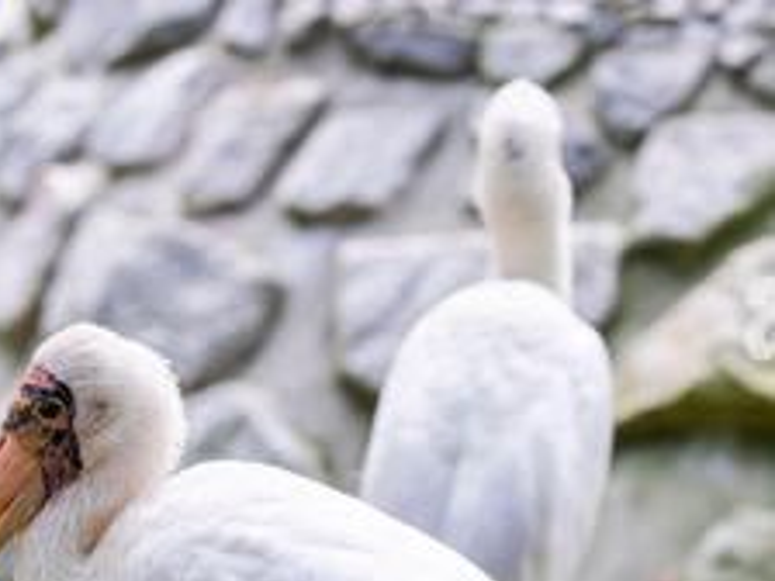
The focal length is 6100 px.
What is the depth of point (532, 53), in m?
17.391
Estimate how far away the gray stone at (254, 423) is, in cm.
1707.8
